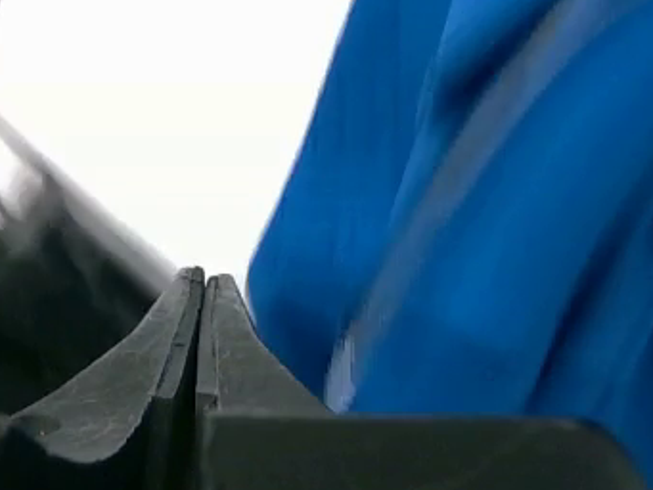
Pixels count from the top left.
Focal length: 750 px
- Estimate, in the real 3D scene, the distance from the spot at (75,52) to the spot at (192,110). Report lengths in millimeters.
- around 159 millimeters
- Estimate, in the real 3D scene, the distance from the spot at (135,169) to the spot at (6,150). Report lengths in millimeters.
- around 189 millimeters
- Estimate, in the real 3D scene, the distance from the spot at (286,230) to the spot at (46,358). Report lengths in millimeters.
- around 279 millimeters
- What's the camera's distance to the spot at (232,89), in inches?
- around 19.8 inches
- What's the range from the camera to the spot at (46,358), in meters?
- around 0.182 meters
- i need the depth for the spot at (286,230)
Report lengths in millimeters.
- around 455 millimeters
